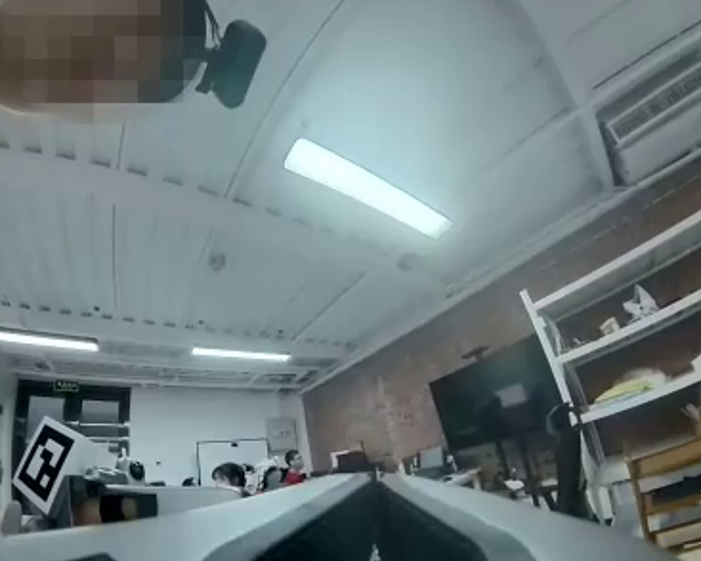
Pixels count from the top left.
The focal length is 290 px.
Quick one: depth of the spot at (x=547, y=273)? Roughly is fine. 2.3 m
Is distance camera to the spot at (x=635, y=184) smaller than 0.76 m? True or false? False
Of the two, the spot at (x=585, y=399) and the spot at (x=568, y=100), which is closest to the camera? The spot at (x=568, y=100)
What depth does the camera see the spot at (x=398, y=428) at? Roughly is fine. 3.2 m
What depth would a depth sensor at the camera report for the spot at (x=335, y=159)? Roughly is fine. 1.5 m
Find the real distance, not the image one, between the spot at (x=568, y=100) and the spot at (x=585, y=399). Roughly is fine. 2.2 m
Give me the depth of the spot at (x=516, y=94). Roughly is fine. 1.5 m
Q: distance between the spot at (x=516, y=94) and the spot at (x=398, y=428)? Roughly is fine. 3.5 m
